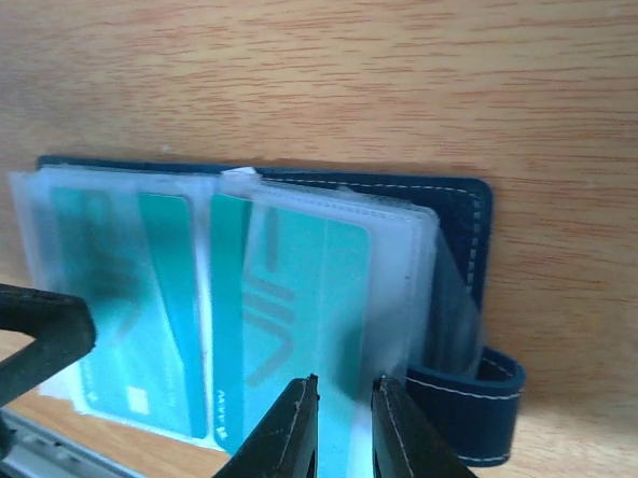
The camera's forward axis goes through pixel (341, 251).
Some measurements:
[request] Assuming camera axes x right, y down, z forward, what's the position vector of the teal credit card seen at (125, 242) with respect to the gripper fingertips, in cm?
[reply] [-6.8, -3.6, 3.6]
